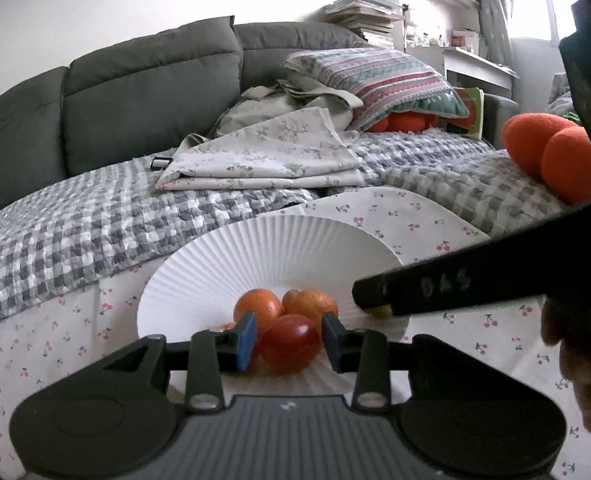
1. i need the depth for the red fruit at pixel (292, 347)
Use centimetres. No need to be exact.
15
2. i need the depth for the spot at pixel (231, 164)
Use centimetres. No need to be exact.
40
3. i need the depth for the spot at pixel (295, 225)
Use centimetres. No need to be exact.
30
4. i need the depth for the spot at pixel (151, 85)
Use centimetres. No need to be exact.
66
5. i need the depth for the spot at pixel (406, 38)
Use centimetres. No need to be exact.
118
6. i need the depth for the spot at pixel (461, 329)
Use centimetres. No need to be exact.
20
